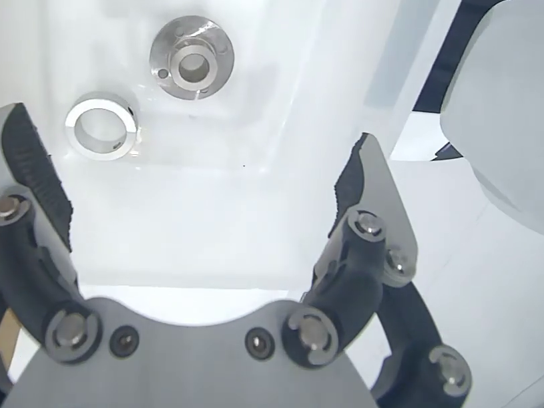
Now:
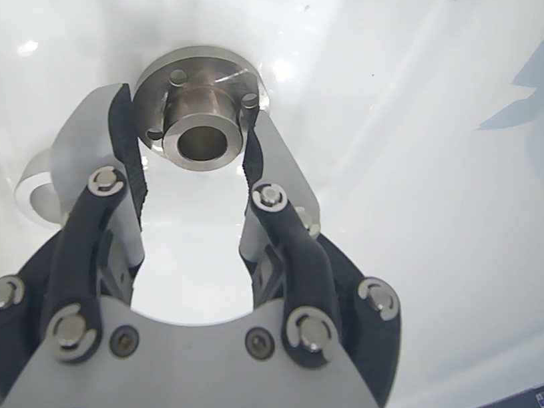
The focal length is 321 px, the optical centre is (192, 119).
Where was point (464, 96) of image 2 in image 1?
[358, 57]
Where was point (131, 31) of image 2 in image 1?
[153, 6]
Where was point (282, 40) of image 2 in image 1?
[239, 14]
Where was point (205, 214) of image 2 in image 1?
[195, 156]
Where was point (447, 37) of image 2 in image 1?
[336, 15]
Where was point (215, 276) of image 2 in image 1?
[203, 233]
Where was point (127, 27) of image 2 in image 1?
[151, 3]
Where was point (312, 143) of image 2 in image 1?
[266, 91]
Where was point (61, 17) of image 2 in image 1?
out of view
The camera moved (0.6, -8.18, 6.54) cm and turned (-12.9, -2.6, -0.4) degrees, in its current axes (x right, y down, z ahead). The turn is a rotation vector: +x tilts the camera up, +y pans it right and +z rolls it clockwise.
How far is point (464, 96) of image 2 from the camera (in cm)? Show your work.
Match in image 1: (358, 57)
Lens distortion: too large to triangulate
Depth: about 13.9 cm
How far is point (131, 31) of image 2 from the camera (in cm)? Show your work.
Match in image 1: (153, 6)
Lens distortion: small
Corrected for the turn = (153, 6) rotated by (12.9, 2.6, 0.4) degrees = (165, -83)
Parallax in y = -83 - 31 = -114 px
Pixels from centre = -83 - 119 = -202 px
Depth = (focal length * move down - pixels from centre * move ahead) / parallax = (321 * (-8.18) - (-202) * 6.54) / (-114) = (-2625.78 - (-1321.08)) / (-114) = -1304.7 / (-114) = 11.4 cm
